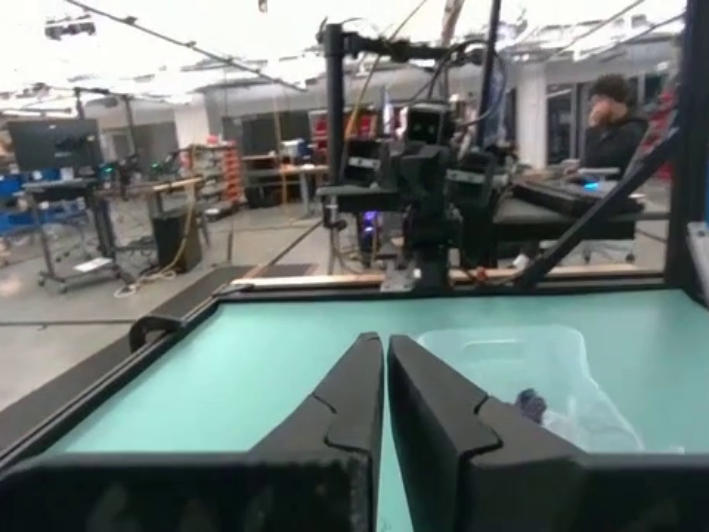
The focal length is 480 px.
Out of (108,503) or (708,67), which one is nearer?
(108,503)

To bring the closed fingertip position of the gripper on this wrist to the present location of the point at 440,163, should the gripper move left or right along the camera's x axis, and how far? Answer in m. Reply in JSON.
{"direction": "right", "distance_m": 0.118}

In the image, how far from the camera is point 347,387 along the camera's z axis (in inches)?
3.03

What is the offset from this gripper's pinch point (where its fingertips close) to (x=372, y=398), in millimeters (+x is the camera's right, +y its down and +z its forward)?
(-4, 0, -37)

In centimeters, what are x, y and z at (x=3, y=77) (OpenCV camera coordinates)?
(-381.9, -204.9, 505.4)

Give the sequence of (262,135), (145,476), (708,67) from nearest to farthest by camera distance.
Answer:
(145,476) < (708,67) < (262,135)

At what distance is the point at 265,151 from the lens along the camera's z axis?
5.589m

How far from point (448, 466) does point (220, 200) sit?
5928mm

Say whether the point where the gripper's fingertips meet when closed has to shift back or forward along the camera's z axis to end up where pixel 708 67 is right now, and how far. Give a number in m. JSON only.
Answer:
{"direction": "forward", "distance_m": 0.551}

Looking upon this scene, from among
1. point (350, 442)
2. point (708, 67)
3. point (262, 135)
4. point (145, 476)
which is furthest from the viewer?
point (262, 135)

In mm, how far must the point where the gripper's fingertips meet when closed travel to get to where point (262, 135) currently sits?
5737

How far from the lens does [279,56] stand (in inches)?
213.31

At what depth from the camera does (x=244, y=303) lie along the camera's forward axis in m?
0.844

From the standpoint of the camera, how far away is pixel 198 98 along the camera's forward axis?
18.301 feet

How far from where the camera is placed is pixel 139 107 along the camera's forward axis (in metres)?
5.453

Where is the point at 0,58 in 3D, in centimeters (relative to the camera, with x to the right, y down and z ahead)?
(-380.9, -223.3, 499.9)

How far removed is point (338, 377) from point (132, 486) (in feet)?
0.162

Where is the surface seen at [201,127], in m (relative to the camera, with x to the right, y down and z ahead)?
(-1.843, -1.660, 5.693)

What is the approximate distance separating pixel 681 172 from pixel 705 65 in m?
0.143

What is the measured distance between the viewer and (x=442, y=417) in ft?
0.224

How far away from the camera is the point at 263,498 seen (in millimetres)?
35

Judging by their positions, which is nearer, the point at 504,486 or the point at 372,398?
the point at 504,486

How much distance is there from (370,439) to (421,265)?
77.8cm

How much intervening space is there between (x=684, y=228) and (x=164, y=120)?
19.042 ft

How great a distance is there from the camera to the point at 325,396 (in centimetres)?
7.3

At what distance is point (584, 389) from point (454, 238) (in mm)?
412

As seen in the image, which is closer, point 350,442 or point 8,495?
point 8,495
